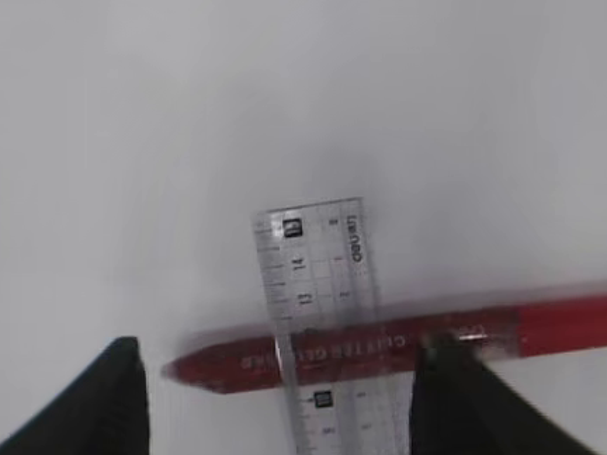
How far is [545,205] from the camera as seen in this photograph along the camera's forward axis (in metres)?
0.19

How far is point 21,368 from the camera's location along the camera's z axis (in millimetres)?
214

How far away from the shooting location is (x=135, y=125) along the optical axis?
0.20m

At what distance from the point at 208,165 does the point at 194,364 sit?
57mm

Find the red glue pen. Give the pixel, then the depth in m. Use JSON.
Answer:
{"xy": [406, 343], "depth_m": 0.189}

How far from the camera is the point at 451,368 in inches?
4.04

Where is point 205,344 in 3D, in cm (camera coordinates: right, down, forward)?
(-2.9, 3.5, 20.6)

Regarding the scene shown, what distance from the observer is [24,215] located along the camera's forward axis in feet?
0.67

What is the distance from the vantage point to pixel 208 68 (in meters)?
0.19

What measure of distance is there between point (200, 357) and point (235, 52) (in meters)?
0.09

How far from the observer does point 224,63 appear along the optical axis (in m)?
0.19

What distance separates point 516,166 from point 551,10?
4.1 centimetres

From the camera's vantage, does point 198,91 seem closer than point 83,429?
No

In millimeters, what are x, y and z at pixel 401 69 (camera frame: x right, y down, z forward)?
(26, -43, 187)

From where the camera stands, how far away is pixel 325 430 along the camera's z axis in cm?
19.7

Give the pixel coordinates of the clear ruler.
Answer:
[322, 361]

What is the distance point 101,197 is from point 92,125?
0.02m

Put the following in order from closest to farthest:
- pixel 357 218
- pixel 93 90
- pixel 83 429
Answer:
pixel 83 429
pixel 357 218
pixel 93 90

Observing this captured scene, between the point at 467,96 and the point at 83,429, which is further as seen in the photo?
the point at 467,96
